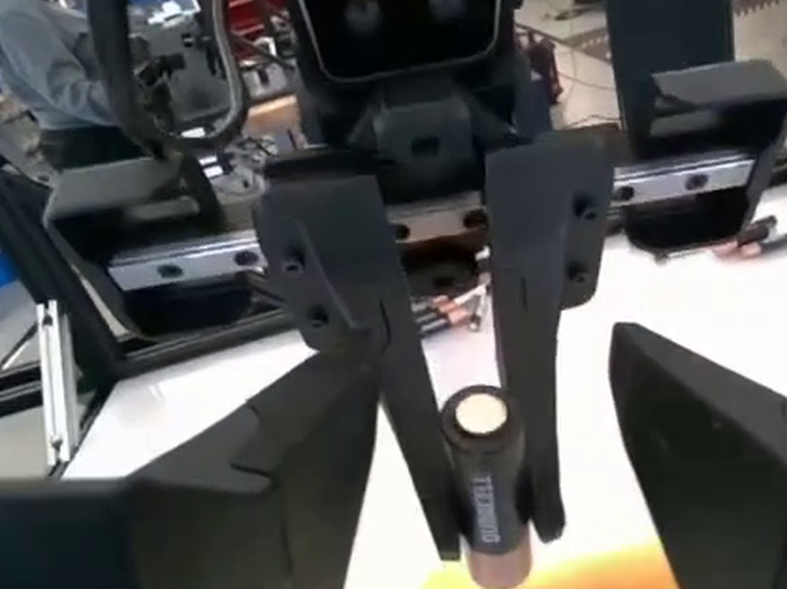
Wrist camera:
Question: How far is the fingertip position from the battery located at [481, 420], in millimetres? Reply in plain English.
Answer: Straight-line range from the fingertips to the battery located at [481, 420]: 12 millimetres.

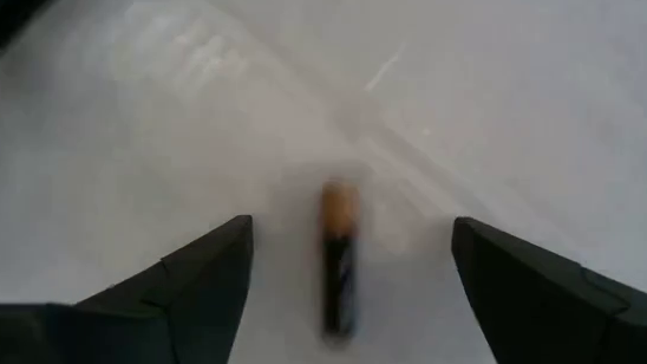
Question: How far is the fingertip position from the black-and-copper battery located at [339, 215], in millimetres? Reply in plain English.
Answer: Straight-line range from the fingertips to the black-and-copper battery located at [339, 215]: 9 millimetres.

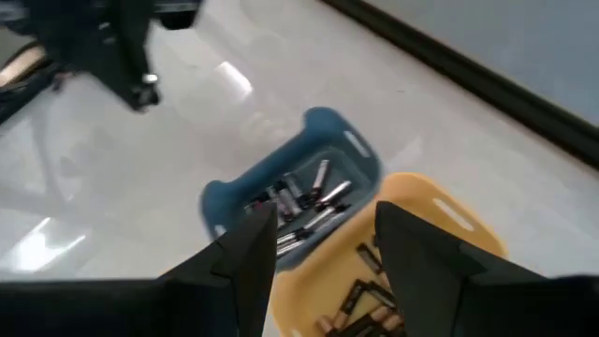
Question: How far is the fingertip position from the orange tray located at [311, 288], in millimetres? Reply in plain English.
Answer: Straight-line range from the fingertips to the orange tray located at [311, 288]: 179 millimetres.

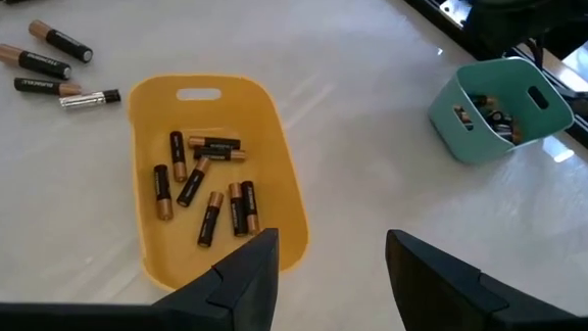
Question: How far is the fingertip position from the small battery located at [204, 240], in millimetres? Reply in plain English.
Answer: Straight-line range from the fingertips to the small battery located at [204, 240]: 155 millimetres.

